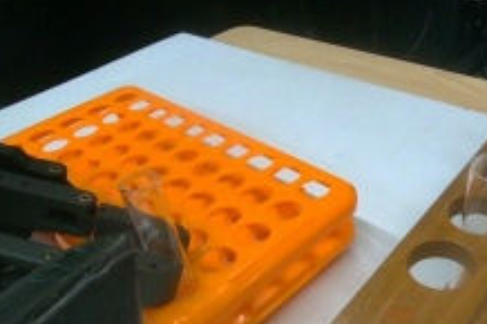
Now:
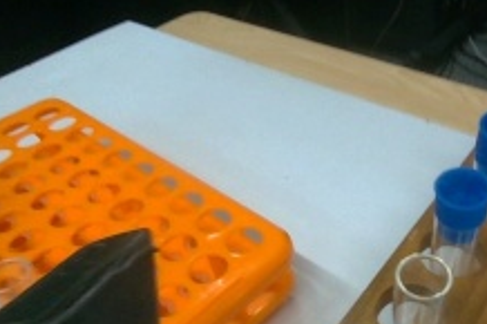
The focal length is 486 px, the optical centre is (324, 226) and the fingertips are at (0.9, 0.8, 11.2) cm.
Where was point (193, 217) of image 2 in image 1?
[265, 174]
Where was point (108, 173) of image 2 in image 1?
[184, 142]
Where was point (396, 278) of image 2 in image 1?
[468, 175]
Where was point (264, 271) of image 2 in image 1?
[333, 214]
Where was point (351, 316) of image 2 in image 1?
[426, 219]
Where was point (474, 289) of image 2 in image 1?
out of view
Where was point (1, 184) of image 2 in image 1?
[92, 151]
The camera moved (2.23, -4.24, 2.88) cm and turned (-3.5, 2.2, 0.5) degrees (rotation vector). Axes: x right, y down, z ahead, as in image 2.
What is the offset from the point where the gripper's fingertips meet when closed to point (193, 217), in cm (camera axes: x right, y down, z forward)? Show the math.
Match in image 1: (265, 174)
Lens distortion: small
Without the rotation = (265, 174) rotated by (3.5, -2.2, -0.5) degrees = (245, 144)
Parallax in y = 144 - 217 = -73 px
Pixels from centre = 144 - 226 = -82 px
Depth = (focal length * move down - pixels from centre * move ahead) / parallax = (486 * (-4.24) - (-82) * 2.88) / (-73) = (-2060.64 - (-236.16)) / (-73) = -1824.48 / (-73) = 25.0 cm
Right of the camera = (x - centre x) * depth / focal length = (193 - 324) * 25.0 / 486 = -6.7 cm
Down from the camera = (y - centre y) * depth / focal length = (217 - 226) * 25.0 / 486 = -0.5 cm
From the fingertips = (right, down, depth) - fingertips = (-6.7, -0.5, 25.0) - (0.9, 0.8, 11.2) = (-7.6, -1.3, 13.8) cm
Would the fingertips close on that exact spot? no
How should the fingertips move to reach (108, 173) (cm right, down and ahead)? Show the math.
Match in image 1: (184, 142)
Lens distortion: small
Without the rotation = (184, 142) rotated by (3.5, -2.2, -0.5) degrees = (161, 111)
Parallax in y = 111 - 173 = -62 px
Pixels from centre = 111 - 226 = -115 px
Depth = (focal length * move down - pixels from centre * move ahead) / parallax = (486 * (-4.24) - (-115) * 2.88) / (-62) = (-2060.64 - (-331.2)) / (-62) = -1729.44 / (-62) = 27.9 cm
Right of the camera = (x - centre x) * depth / focal length = (108 - 324) * 27.9 / 486 = -12.4 cm
Down from the camera = (y - centre y) * depth / focal length = (173 - 226) * 27.9 / 486 = -3.0 cm
From the fingertips = (right, down, depth) - fingertips = (-12.4, -3.0, 27.9) - (0.9, 0.8, 11.2) = (-13.3, -3.8, 16.7) cm
Would the fingertips close on that exact spot? no
